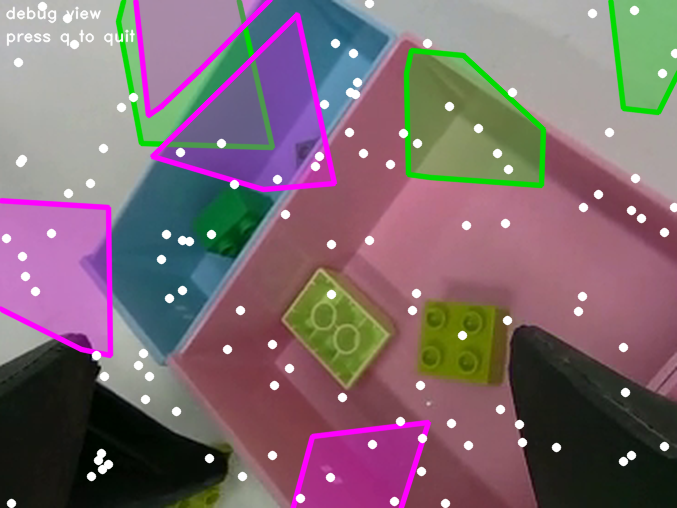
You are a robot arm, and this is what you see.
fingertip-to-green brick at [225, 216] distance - 213 mm
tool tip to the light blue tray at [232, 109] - 220 mm
